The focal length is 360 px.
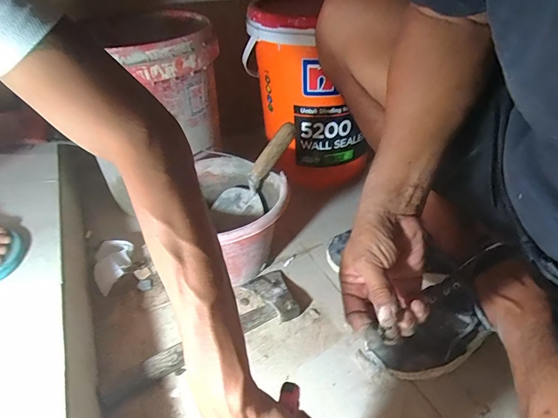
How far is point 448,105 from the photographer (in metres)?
0.378

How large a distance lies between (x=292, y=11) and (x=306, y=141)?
0.293 m

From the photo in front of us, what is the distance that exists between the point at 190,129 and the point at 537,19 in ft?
1.966

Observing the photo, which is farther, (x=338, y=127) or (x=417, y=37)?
(x=338, y=127)

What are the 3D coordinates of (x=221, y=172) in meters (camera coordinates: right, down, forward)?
(-0.116, -0.073, 0.721)

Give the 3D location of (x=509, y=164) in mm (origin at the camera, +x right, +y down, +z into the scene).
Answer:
(217, -42, 337)

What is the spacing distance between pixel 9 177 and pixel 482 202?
84.1 cm

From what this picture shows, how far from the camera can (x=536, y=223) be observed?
32.1cm

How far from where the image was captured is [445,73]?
37.2cm

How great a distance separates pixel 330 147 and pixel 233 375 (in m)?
0.620

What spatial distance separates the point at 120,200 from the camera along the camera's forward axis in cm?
81.1

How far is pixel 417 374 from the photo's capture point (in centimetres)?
50.5

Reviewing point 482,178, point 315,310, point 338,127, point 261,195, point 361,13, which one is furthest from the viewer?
point 338,127

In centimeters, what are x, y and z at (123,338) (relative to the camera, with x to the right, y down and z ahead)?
(-24.9, 20.7, 57.5)

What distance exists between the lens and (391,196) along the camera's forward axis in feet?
1.259

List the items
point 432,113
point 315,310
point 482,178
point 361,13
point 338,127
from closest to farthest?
1. point 432,113
2. point 482,178
3. point 361,13
4. point 315,310
5. point 338,127

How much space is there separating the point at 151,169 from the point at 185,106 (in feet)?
1.395

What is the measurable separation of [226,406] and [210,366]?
0.032 metres

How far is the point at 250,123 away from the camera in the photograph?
1.117m

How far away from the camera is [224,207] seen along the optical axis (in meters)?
0.688

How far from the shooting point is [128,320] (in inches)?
23.78

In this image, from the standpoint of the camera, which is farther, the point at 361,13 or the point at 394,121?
the point at 361,13

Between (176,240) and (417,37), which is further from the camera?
(417,37)
